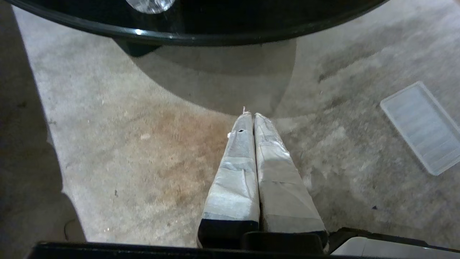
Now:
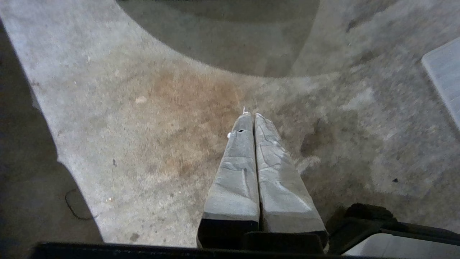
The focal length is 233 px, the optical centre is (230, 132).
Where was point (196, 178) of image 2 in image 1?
[192, 207]
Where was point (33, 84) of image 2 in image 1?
[50, 122]
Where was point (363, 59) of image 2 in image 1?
[334, 103]
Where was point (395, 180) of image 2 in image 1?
[374, 207]
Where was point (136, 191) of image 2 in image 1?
[134, 221]
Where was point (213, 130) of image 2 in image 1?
[209, 162]
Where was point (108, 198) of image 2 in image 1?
[107, 228]
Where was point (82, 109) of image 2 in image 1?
[91, 144]
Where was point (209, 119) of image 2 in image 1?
[205, 153]
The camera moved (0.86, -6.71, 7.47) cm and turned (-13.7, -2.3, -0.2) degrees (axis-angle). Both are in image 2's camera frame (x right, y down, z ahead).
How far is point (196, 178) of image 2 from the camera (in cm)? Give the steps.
In image 1: (192, 207)
Lens distortion: small
With the camera's turn undone = (192, 207) rotated by (13.7, 2.3, 0.2) degrees = (203, 149)
Shift in y = 149 - 178 = -29 px
Pixels from centre = 149 - 132 = 17 px
Depth = (focal length · move down - pixels from centre · move ahead) / shift = (233 · (-6.71) - 17 · 7.47) / (-29) = (-1563.43 - 126.99) / (-29) = -1690.42 / (-29) = 58.3 cm
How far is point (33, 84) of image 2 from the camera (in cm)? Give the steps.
In image 1: (50, 122)
Lens distortion: small
With the camera's turn undone = (50, 122) rotated by (13.7, 2.3, 0.2) degrees = (58, 65)
Shift in x = 58 - 33 = 25 px
Pixels from centre = 58 - 230 = -172 px
Depth = (focal length · move right - pixels from centre · move ahead) / shift = (233 · 0.86 - (-172) · 7.47) / 25 = (200.38 - (-1284.84)) / 25 = 1485.22 / 25 = 59.4 cm
